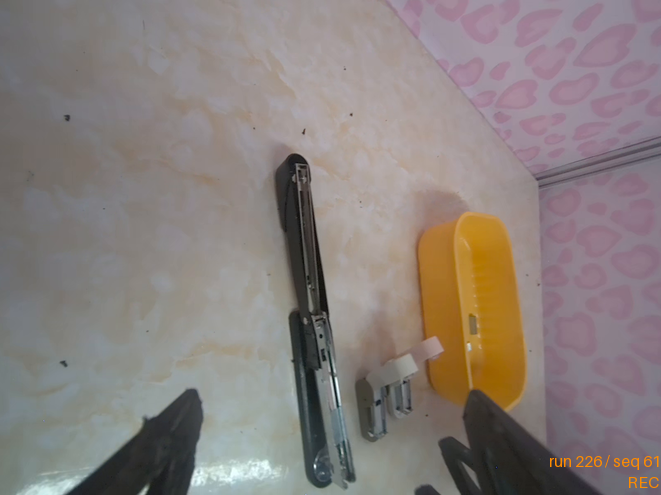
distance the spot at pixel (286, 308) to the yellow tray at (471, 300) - 0.34 meters
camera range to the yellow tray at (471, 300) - 0.46 meters
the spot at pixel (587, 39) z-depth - 0.46 meters
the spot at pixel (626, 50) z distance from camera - 0.46 meters
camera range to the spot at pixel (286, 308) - 0.26 meters
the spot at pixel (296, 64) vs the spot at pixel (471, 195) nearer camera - the spot at pixel (296, 64)
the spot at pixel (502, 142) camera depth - 0.63 meters
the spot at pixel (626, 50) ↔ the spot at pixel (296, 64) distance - 0.57 meters
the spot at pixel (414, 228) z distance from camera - 0.40 meters
